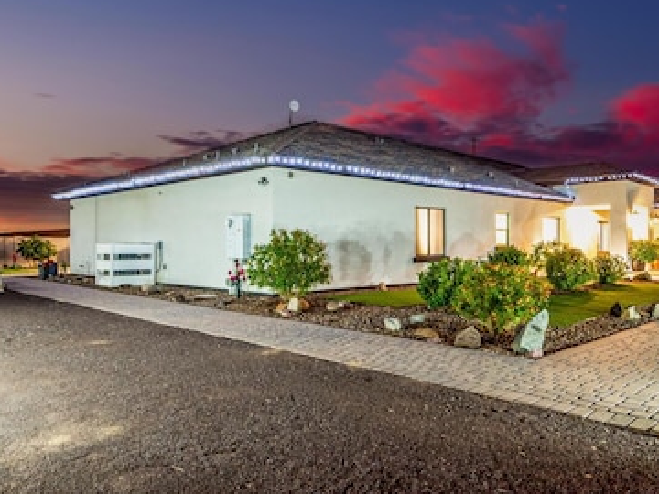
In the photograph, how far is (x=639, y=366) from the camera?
233 inches

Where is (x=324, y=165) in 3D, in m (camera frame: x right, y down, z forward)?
(-0.03, -1.90, 12.59)

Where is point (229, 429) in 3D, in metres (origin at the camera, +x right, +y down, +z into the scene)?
(-0.76, 1.44, 4.34)

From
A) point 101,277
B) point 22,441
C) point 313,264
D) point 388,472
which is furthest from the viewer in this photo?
point 101,277

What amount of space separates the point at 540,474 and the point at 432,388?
82.2 inches

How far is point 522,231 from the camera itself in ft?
58.4

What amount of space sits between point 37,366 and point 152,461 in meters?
3.74

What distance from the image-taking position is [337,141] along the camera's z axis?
49.5 ft

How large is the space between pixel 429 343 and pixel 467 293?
90cm

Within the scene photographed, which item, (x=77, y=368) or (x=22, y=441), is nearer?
(x=22, y=441)

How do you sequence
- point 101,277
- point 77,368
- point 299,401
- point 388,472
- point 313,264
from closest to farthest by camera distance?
point 388,472, point 299,401, point 77,368, point 313,264, point 101,277

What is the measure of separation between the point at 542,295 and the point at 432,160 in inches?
415

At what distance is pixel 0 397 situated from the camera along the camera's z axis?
215 inches

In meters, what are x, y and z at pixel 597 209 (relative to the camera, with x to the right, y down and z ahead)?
(10.46, -1.46, 19.62)

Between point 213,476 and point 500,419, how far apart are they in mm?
2332

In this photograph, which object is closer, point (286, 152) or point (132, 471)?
point (132, 471)

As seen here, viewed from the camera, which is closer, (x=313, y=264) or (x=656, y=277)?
(x=313, y=264)

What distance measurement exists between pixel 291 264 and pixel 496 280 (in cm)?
456

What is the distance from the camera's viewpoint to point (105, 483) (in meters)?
3.43

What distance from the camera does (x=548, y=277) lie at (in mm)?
12582

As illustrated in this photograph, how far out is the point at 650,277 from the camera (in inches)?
681

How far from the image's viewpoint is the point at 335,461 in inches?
142

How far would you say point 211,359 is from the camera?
269 inches
